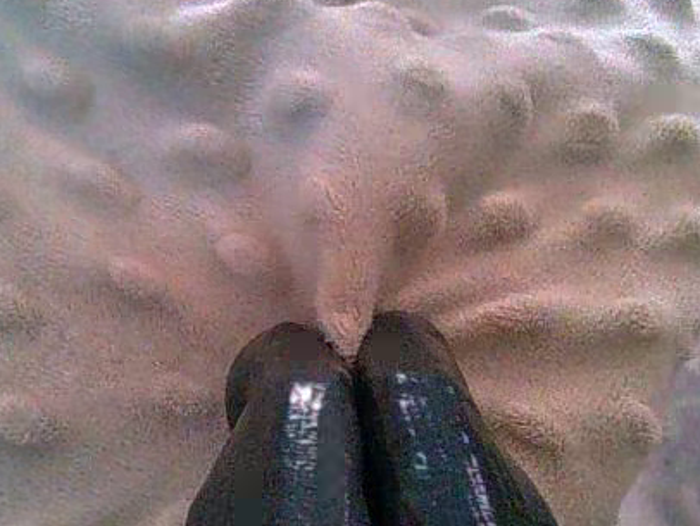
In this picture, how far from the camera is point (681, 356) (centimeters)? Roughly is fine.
That's 13 cm.
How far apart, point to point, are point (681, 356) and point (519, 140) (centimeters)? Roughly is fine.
5 cm
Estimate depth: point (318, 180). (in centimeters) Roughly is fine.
Point (318, 180) sits about 10 cm away.
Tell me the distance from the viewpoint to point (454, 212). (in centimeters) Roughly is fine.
The depth is 11 cm.
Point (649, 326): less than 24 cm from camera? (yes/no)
yes
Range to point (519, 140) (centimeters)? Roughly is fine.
I'd estimate 12 cm.
